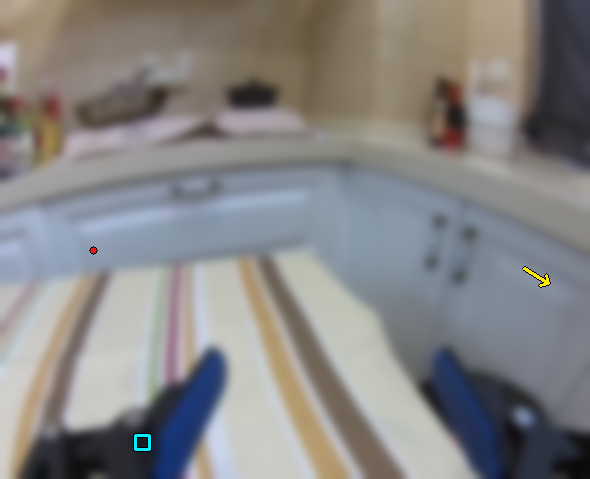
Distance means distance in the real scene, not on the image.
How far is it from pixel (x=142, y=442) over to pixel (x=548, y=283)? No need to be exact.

Approx. 55 cm.

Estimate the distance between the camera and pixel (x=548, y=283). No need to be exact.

Approx. 39 cm.

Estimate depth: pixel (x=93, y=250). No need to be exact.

Approx. 66 cm.

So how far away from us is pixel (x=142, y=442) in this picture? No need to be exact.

Approx. 7 cm.

